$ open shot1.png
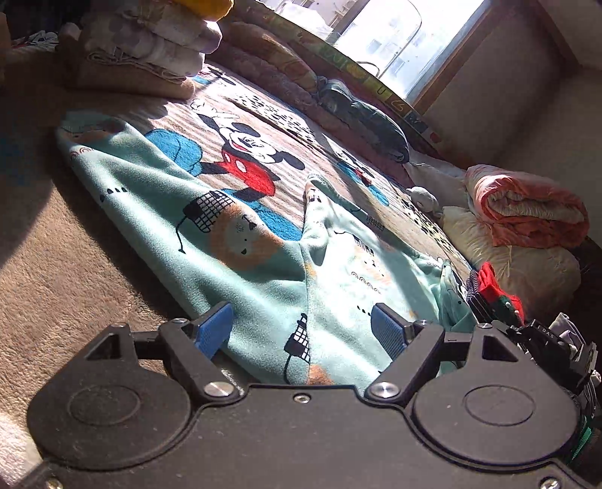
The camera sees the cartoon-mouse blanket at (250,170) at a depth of 33.8 centimetres.
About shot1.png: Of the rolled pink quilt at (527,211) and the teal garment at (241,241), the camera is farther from the rolled pink quilt.
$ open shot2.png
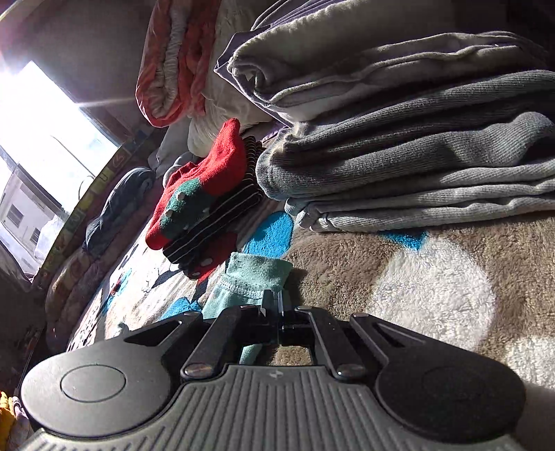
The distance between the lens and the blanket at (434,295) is 9.6 centimetres.
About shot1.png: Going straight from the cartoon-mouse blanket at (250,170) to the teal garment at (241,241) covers 17.0 centimetres.
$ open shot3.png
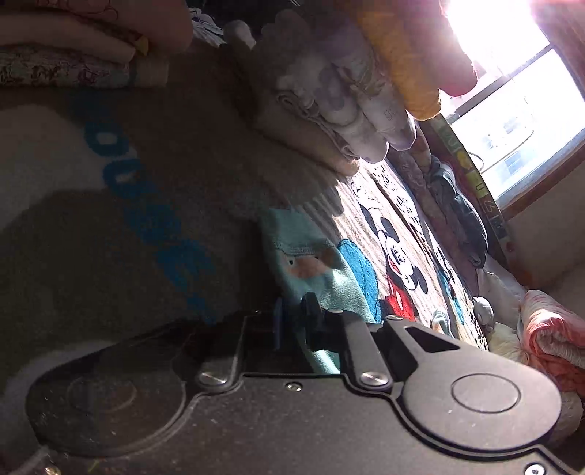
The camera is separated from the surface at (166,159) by 15.2 centimetres.
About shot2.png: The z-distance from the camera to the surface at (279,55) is 14.9 centimetres.
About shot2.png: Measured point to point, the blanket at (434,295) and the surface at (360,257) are 5.0 centimetres apart.
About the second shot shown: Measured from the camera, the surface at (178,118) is 70.5 centimetres away.
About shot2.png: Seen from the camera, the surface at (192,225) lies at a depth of 31.6 centimetres.
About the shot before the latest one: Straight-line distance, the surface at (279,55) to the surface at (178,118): 67.5 centimetres.
